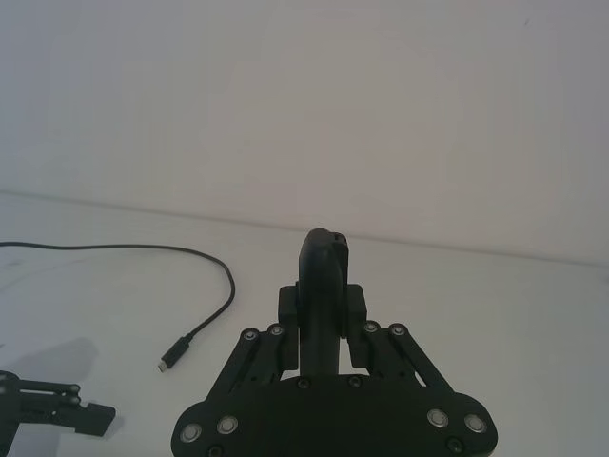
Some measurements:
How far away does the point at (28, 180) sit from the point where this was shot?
61.8 cm.
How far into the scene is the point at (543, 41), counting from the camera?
41.7 cm.
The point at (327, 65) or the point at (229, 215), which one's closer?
The point at (327, 65).
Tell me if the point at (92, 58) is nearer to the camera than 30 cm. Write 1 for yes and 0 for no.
0
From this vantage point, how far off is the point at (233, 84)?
49.0 cm.
